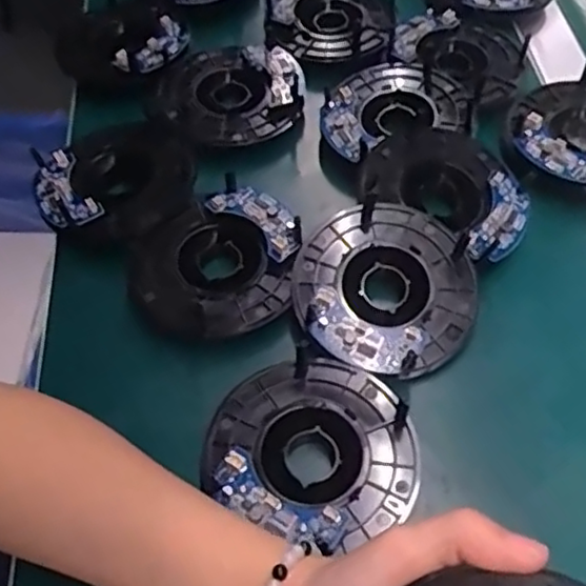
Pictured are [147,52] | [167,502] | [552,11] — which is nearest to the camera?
[167,502]

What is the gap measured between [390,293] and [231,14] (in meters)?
0.289

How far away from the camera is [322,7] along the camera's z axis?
53.4 centimetres

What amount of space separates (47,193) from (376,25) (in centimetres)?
27.2

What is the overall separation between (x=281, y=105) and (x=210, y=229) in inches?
4.43

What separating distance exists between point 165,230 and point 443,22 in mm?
268

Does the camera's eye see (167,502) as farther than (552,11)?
No

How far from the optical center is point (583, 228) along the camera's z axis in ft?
1.405

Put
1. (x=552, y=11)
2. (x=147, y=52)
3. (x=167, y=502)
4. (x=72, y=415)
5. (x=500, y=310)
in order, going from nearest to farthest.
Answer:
(x=167, y=502) < (x=72, y=415) < (x=500, y=310) < (x=147, y=52) < (x=552, y=11)

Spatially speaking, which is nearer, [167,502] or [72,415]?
[167,502]

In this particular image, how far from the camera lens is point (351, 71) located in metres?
0.499

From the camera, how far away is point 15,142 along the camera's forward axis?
72.2cm

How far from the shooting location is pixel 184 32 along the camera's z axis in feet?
1.672

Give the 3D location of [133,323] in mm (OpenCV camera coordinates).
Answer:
(-96, 18, 414)

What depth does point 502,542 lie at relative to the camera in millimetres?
223

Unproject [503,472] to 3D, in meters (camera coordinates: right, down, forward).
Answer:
(0.107, 0.092, 0.356)

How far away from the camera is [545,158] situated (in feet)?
1.427

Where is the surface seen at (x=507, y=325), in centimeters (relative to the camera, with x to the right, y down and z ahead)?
(12.0, 1.8, 38.9)

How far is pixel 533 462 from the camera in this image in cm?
35.6

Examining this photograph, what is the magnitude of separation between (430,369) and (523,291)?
0.075 metres

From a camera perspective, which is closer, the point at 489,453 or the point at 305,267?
the point at 489,453

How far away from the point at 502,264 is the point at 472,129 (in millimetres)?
105

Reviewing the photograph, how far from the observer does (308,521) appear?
0.315 metres
